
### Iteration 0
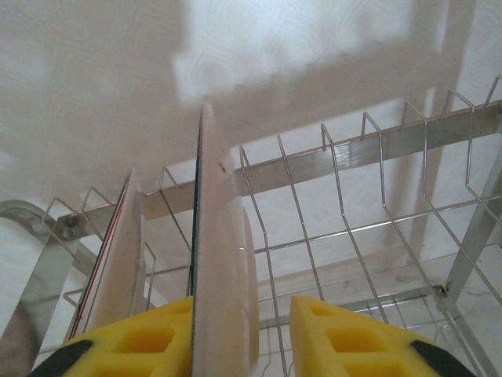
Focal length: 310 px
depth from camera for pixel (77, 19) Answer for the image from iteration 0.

8.3 inches.


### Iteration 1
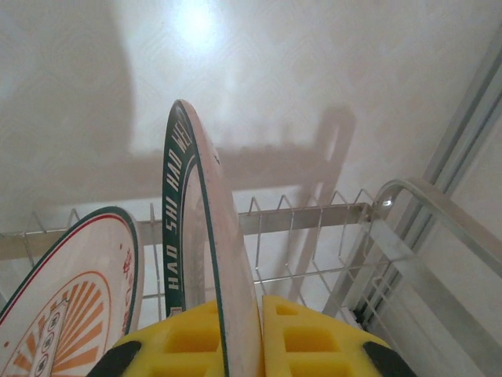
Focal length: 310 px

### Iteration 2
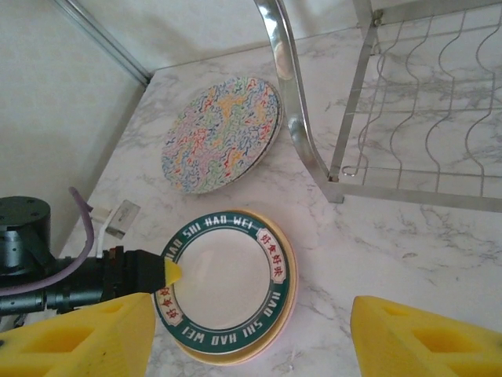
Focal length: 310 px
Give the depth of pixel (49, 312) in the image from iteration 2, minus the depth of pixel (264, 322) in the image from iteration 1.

21.1 inches.

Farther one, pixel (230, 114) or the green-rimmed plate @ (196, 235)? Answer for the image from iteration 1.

Pixel (230, 114).

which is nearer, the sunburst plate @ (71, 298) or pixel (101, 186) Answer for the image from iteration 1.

The sunburst plate @ (71, 298).

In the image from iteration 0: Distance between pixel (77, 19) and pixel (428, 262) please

22.4 inches.

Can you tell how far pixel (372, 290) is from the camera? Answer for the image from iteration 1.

24.3 inches.

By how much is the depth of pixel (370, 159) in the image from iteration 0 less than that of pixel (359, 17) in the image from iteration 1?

1.9 inches.

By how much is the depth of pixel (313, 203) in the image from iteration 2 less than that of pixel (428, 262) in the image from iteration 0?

3.3 inches.

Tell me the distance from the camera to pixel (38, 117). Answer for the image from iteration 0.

10.1 inches.

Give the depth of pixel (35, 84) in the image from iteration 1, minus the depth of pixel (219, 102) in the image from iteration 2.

-14.7 inches.

